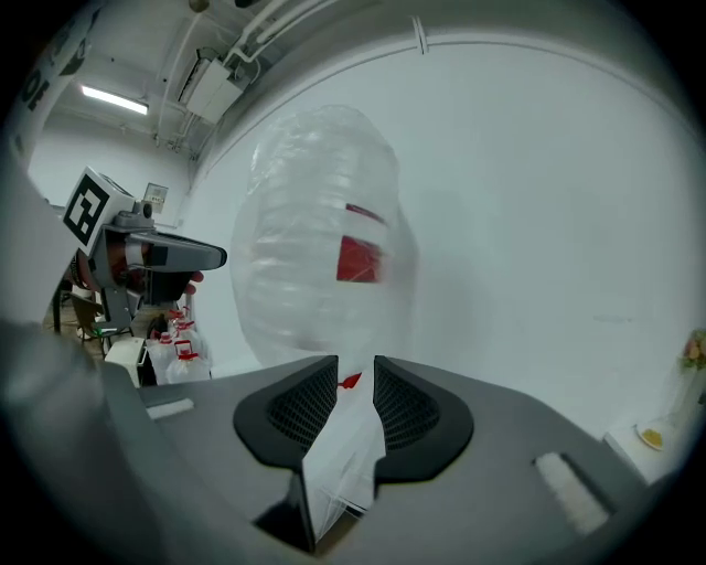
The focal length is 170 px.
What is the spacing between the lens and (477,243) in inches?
11.30

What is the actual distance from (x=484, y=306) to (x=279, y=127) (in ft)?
1.605

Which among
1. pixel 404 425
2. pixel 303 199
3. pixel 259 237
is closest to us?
pixel 404 425

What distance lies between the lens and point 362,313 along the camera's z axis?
0.220 meters

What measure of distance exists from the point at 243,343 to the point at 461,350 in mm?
740

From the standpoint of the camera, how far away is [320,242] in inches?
7.51

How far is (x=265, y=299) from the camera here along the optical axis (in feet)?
0.670

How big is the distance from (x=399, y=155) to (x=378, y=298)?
385 mm

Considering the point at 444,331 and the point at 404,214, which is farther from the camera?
the point at 404,214

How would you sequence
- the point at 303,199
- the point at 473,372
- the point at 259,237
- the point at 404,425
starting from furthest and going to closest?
the point at 473,372 → the point at 259,237 → the point at 303,199 → the point at 404,425

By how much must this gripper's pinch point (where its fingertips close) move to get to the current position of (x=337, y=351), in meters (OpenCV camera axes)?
(-0.016, 0.047, 0.103)

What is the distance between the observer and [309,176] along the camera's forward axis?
18.9cm

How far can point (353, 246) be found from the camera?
20.3cm

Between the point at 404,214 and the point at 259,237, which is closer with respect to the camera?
the point at 259,237

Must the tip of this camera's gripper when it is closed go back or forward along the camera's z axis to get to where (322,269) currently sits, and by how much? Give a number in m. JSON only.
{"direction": "forward", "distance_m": 0.086}

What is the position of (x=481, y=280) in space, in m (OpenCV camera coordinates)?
(0.248, 0.009, 0.280)

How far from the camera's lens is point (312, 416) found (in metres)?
0.084

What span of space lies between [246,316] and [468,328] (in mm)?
399

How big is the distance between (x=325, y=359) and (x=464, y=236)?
34.2 cm

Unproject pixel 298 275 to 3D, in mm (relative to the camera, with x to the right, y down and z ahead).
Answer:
(-67, -1, 192)

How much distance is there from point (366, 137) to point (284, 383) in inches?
11.57

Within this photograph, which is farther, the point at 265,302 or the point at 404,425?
the point at 265,302

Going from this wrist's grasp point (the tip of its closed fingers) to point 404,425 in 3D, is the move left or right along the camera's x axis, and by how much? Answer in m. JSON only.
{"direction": "right", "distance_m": 0.036}

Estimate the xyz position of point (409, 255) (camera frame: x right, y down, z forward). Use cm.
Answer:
(12.1, -4.6, 35.3)

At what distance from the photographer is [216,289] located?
2.429ft

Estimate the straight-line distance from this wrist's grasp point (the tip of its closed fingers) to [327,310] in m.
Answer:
0.095

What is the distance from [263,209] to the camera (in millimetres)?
215
